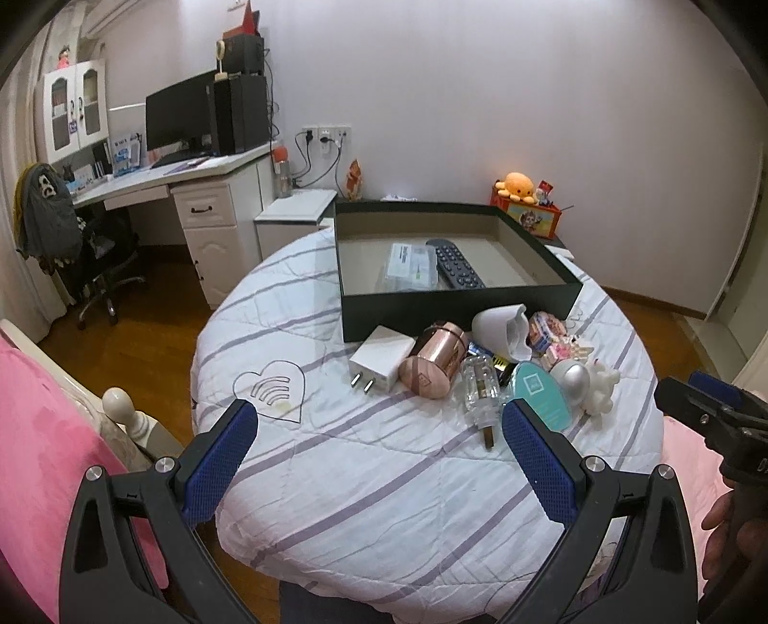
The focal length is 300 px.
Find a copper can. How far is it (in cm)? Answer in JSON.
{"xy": [427, 371], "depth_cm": 22.5}
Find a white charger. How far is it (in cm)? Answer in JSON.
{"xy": [374, 365], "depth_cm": 24.1}
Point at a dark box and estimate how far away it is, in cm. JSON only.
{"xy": [518, 269], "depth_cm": 40.3}
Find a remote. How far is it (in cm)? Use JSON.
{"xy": [454, 267], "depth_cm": 36.5}
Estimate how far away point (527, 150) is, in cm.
118.3
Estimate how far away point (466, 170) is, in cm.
131.5
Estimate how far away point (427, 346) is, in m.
0.233
